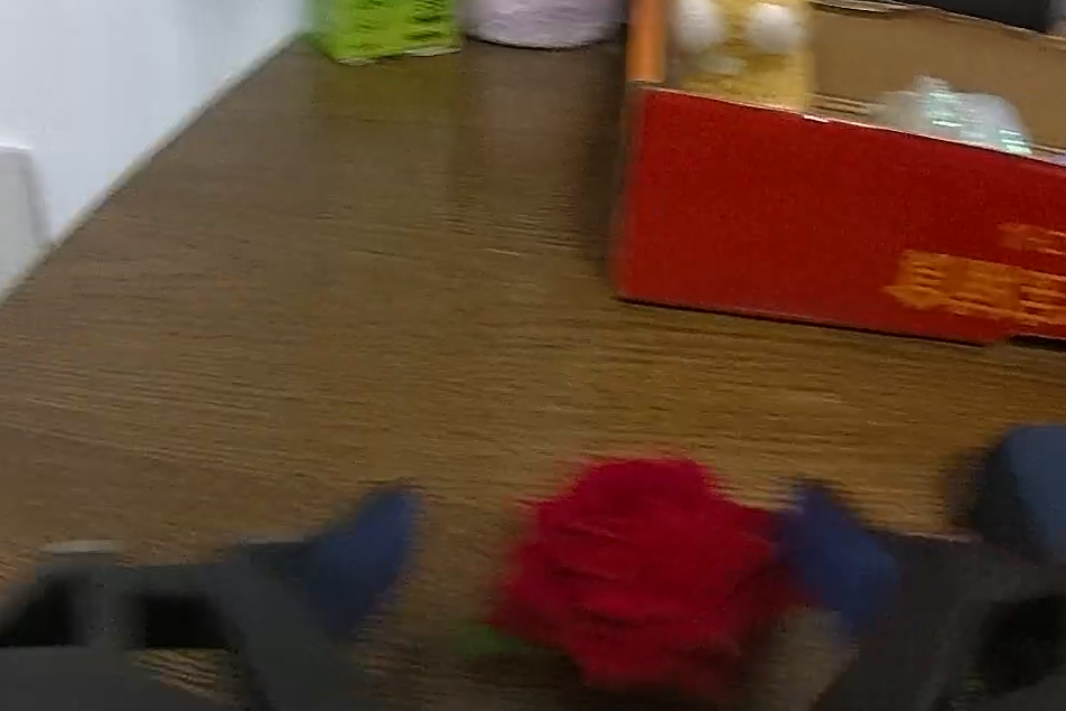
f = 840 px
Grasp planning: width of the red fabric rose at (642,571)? 44 mm
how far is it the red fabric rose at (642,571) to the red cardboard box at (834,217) 138 mm
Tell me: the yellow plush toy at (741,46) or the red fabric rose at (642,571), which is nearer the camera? the red fabric rose
